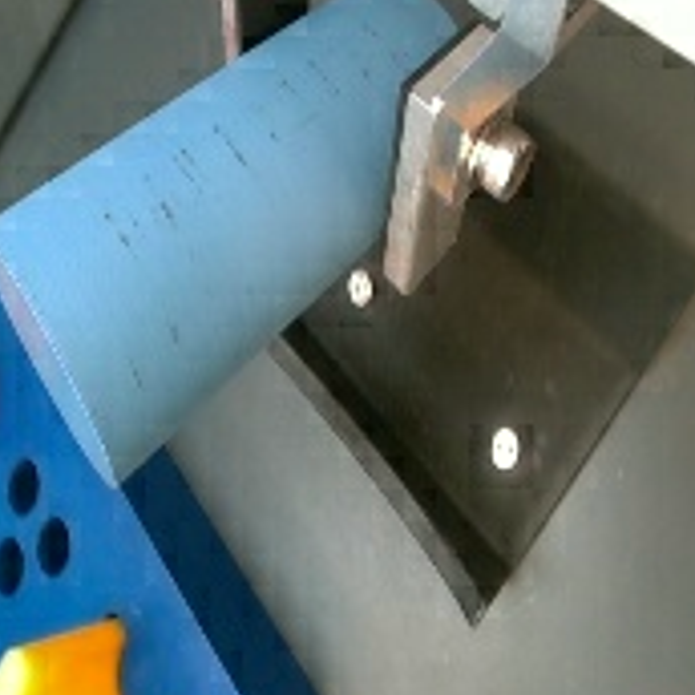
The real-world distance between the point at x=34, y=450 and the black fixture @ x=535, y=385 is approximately 21.2 centimeters.
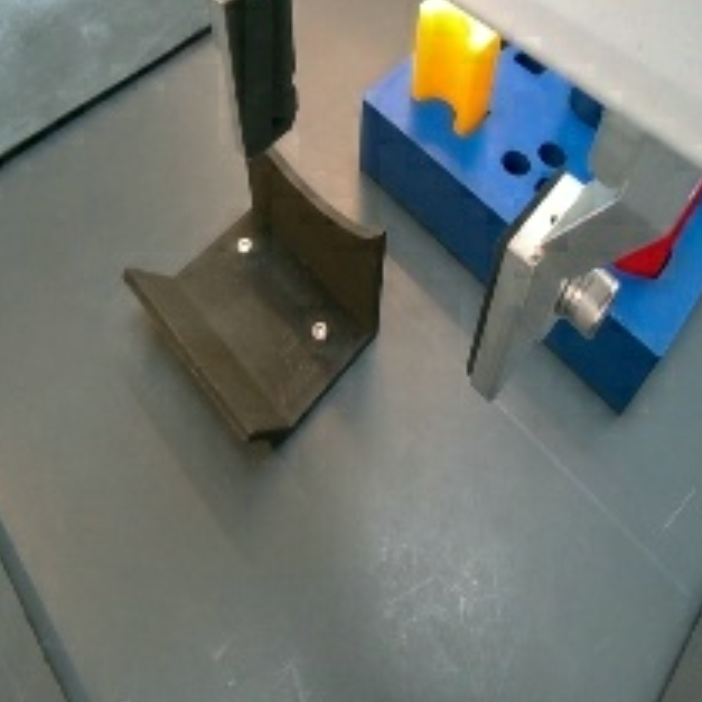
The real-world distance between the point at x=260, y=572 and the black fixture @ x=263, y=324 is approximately 11.7 centimeters.
